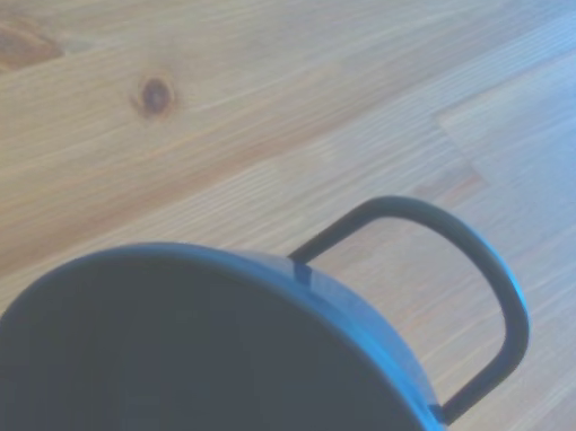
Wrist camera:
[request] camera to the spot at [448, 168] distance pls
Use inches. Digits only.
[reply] 13.1
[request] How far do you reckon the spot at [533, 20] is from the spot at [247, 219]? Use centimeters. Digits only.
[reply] 23.1
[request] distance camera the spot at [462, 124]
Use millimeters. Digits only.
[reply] 350
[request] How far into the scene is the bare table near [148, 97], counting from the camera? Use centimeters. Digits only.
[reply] 29.9
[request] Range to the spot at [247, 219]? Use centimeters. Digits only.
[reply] 28.5
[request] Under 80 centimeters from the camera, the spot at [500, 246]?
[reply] yep
